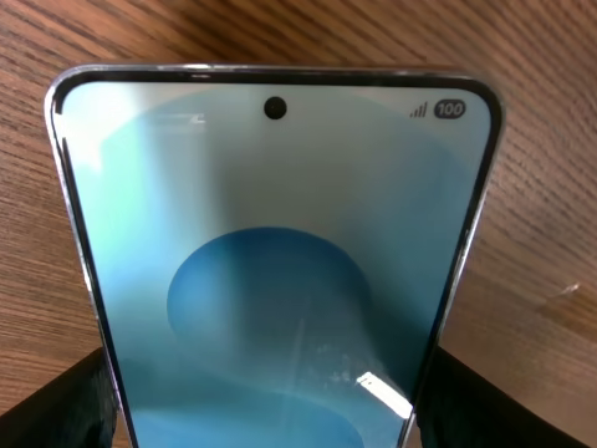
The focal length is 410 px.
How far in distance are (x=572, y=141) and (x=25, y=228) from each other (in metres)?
0.142

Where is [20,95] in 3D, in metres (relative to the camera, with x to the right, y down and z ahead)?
(-0.054, -0.025, 0.074)

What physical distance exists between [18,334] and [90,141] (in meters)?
0.076

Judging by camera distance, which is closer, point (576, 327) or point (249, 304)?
point (249, 304)

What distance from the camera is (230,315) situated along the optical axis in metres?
0.076

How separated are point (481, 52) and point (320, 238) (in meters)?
0.061

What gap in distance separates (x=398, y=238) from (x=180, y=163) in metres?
0.038

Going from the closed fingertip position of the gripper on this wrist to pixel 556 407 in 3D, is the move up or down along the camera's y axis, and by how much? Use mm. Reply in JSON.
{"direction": "down", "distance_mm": 57}

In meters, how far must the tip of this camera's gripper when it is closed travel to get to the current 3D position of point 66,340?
0.060

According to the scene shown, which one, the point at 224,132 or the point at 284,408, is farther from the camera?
the point at 284,408

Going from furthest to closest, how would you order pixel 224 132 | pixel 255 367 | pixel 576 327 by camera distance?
pixel 576 327 → pixel 255 367 → pixel 224 132

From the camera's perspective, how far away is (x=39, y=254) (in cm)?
9.3

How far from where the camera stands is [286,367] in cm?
8.3

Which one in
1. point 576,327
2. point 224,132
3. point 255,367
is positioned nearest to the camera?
point 224,132

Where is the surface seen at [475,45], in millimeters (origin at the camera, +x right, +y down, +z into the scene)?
(39, -40, 92)

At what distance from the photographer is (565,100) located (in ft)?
0.351

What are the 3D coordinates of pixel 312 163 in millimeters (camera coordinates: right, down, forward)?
(2, -9, 63)

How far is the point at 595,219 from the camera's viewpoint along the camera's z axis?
0.444 feet

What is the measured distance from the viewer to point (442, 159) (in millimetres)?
64

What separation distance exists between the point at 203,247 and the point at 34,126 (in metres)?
0.045

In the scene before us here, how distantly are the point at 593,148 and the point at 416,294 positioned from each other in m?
0.081

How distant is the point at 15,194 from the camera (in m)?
0.084

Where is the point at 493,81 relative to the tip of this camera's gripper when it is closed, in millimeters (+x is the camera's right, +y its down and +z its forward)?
(54, -68, 4)

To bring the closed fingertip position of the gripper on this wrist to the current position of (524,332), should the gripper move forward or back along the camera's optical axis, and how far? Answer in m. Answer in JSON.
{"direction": "forward", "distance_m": 0.068}

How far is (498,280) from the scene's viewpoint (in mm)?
141

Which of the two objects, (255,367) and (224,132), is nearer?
(224,132)

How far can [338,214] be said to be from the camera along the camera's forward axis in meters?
0.067
